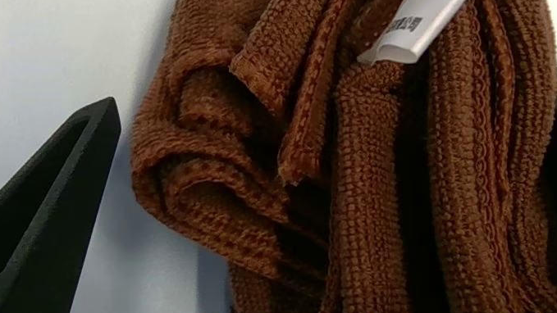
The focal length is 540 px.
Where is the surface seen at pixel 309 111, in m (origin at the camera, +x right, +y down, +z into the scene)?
(0.006, -0.008, 0.097)

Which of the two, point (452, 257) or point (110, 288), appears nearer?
point (452, 257)

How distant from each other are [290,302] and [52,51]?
8.9cm

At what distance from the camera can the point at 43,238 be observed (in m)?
0.086

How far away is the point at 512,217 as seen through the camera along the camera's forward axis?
0.095 m

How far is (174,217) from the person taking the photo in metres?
0.109

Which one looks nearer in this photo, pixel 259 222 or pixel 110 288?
pixel 259 222

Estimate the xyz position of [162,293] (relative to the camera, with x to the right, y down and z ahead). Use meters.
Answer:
(-0.030, 0.036, 0.141)

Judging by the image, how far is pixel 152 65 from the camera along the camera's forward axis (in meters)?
0.151

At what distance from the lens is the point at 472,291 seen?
83 mm

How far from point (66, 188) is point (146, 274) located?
52 mm

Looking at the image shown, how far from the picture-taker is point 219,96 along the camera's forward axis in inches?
4.12

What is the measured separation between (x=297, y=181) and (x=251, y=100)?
0.74 inches

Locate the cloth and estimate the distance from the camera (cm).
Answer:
(370, 184), 9.3 cm

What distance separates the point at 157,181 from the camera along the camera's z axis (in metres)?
0.109

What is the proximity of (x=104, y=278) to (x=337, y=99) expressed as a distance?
7.8 cm

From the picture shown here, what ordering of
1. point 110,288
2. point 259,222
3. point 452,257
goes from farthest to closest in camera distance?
point 110,288
point 259,222
point 452,257

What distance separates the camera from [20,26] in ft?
0.450
